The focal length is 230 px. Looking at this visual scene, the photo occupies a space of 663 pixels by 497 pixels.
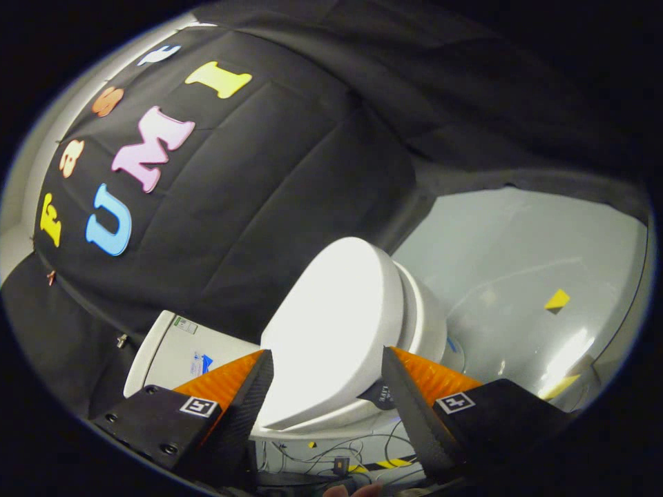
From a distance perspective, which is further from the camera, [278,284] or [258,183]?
[278,284]

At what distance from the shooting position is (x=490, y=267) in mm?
526

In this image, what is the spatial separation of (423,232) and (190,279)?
0.991 meters

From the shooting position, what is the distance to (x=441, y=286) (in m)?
0.641

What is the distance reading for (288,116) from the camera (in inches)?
26.58

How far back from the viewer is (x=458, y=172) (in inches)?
30.78

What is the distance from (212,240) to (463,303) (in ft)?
2.883

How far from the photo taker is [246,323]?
95.9 cm

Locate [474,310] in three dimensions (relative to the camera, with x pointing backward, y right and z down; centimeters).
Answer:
(-49.0, 38.0, 18.2)

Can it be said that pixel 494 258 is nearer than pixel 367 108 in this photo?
Yes

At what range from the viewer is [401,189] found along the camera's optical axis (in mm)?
895

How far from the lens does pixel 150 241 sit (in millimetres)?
711

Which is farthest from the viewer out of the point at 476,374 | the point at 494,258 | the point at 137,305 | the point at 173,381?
the point at 137,305

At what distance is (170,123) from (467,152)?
113.3 centimetres

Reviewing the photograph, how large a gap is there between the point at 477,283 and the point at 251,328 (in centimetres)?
97.1

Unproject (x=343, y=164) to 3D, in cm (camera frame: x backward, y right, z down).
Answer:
(-79.2, 4.6, -36.0)

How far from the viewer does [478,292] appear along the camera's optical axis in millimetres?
516

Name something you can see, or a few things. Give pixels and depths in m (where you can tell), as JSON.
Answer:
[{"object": "white tank", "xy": [170, 351], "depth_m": 0.349}, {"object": "black cloth wall", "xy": [267, 193], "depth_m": 0.765}, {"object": "glossy white floor", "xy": [523, 276]}]
